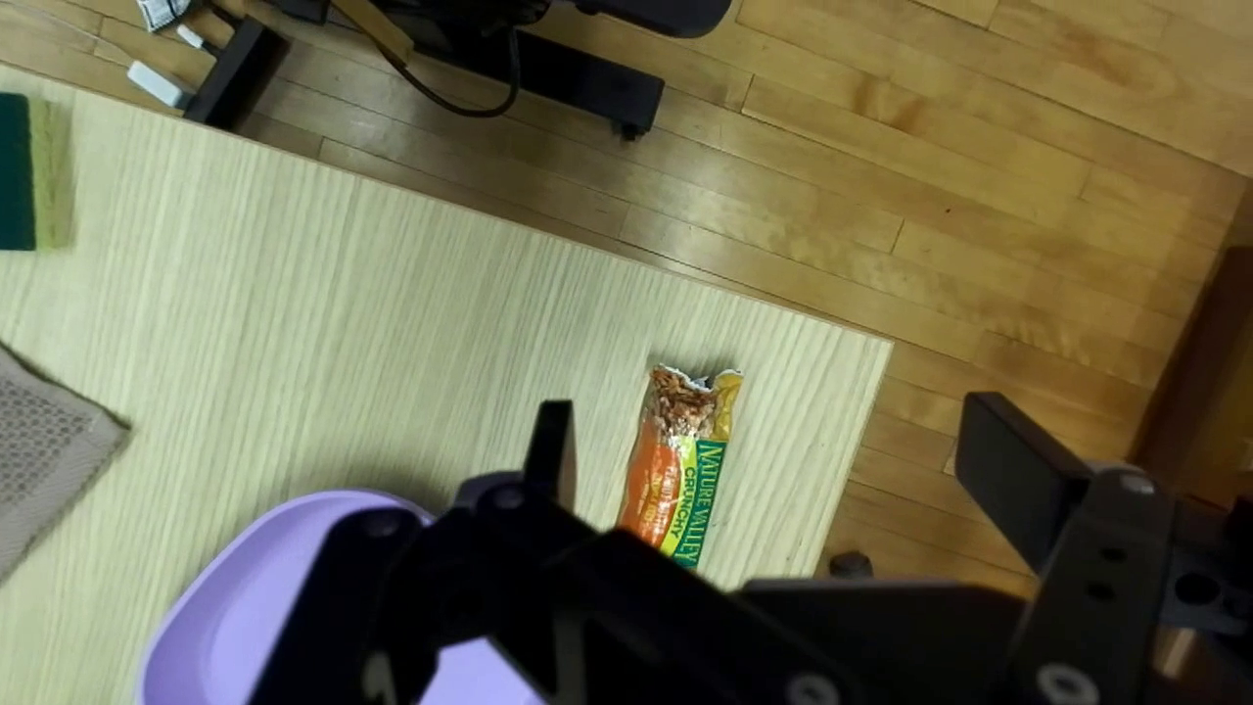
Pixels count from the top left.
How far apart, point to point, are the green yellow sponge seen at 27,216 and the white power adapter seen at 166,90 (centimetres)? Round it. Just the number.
76
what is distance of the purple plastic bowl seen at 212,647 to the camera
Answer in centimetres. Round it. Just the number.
37
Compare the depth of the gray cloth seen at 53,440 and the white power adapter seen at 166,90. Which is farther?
white power adapter
